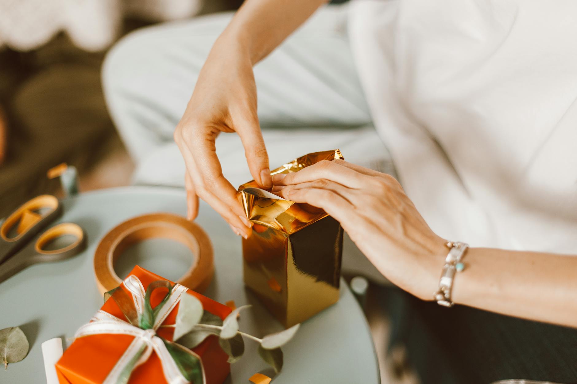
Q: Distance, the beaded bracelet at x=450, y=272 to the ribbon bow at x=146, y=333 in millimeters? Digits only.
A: 242
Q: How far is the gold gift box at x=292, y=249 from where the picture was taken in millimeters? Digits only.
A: 409
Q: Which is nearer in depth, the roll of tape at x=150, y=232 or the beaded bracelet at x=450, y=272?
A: beaded bracelet
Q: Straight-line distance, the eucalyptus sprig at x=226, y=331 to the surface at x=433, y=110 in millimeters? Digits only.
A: 359
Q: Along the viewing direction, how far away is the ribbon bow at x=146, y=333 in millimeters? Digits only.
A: 388
